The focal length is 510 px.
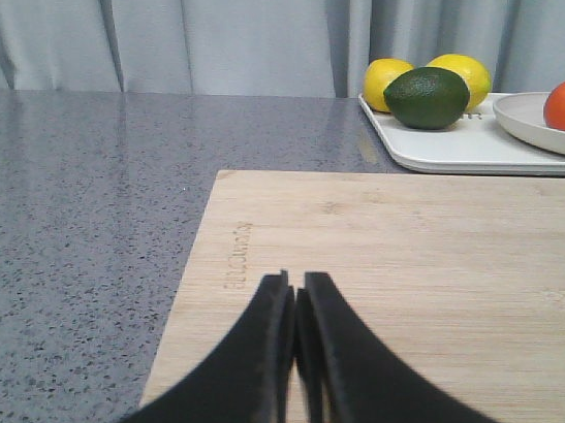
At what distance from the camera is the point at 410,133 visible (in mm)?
523

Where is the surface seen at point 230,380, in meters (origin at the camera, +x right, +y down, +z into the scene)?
(-0.007, 0.024, 0.075)

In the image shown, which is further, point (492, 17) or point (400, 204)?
point (492, 17)

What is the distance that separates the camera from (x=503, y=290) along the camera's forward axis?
0.249 meters

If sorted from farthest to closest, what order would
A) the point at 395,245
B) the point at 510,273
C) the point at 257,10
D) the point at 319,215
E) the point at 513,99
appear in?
the point at 257,10, the point at 513,99, the point at 319,215, the point at 395,245, the point at 510,273

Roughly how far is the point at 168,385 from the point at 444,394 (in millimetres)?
140

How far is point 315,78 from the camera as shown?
2.189ft

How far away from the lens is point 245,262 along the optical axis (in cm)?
26.7

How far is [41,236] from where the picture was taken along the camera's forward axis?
1.046ft

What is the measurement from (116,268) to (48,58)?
1.527ft

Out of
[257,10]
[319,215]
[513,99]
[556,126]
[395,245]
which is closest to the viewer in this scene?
[395,245]

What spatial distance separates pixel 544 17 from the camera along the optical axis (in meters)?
0.663

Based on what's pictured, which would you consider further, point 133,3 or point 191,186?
point 133,3

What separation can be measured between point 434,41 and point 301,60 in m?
0.198

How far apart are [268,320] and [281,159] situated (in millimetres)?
362

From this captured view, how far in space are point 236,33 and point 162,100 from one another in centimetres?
12.6

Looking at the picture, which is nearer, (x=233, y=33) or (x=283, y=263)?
(x=283, y=263)

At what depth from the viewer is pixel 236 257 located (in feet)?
0.892

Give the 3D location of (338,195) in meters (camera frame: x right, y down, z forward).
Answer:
(0.038, -0.011, 0.347)

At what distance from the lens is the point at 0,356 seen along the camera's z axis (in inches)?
8.81

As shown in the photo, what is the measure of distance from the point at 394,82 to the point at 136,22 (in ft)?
1.066

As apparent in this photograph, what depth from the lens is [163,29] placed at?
2.058ft

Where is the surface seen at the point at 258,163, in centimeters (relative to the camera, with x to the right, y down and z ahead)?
(-2.1, -4.2, 44.4)
